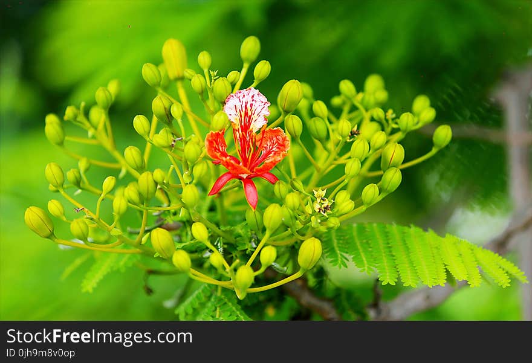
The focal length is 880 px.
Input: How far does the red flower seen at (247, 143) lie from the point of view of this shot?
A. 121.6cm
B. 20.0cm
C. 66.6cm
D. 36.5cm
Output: C.
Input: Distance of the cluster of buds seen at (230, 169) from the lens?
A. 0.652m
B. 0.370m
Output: A.
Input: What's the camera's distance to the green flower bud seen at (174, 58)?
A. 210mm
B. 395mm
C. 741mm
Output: C.
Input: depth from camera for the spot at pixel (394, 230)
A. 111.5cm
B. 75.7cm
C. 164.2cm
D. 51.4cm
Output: B.
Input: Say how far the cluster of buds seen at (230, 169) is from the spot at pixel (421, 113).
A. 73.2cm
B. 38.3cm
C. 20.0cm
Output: C.
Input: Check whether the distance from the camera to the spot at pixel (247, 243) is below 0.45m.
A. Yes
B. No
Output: B.
